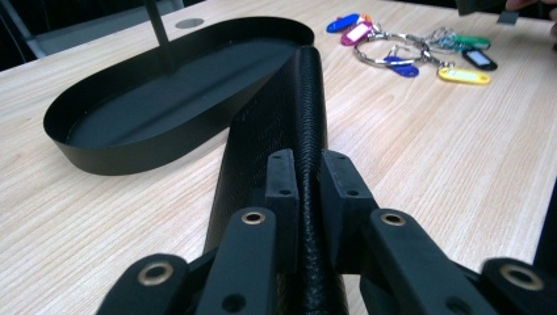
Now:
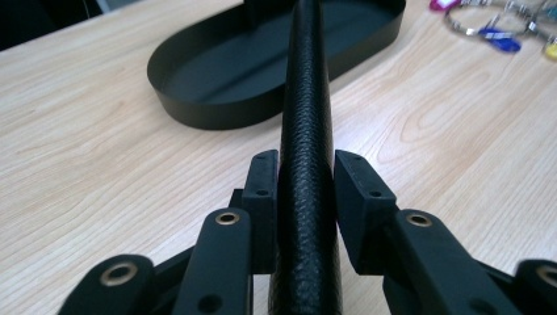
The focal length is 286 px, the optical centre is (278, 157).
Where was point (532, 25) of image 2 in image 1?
[426, 52]
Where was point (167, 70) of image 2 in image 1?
[76, 116]
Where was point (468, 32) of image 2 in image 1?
[376, 60]
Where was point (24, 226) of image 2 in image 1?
out of view
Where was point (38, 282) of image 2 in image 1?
out of view
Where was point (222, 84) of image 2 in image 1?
[135, 126]
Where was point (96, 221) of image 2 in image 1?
out of view
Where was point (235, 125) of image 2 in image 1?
[142, 167]
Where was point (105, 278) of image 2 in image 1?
on the gripper
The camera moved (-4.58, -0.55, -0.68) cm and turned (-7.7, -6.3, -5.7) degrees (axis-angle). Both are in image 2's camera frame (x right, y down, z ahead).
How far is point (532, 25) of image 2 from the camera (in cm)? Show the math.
In image 1: (426, 52)
Lens distortion: small
With the camera's turn undone = (426, 52) rotated by (7.7, 6.3, 5.7) degrees = (493, 16)
Parallax in x = 493 - 532 = -39 px
Pixels from centre = 493 - 278 = 215 px
Depth = (focal length · move right - pixels from centre · move ahead) / parallax = (286 · (-4.58) - 215 · (-0.68)) / (-39) = (-1309.88 - (-146.2)) / (-39) = -1163.68 / (-39) = 29.8 cm
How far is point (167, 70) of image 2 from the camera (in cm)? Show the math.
In image 1: (76, 116)
Lens distortion: small
With the camera's turn undone = (76, 116) rotated by (7.7, 6.3, 5.7) degrees = (121, 62)
Parallax in x = 121 - 167 = -46 px
Pixels from centre = 121 - 278 = -157 px
Depth = (focal length · move right - pixels from centre · move ahead) / parallax = (286 · (-4.58) - (-157) · (-0.68)) / (-46) = (-1309.88 - 106.76) / (-46) = -1416.64 / (-46) = 30.8 cm
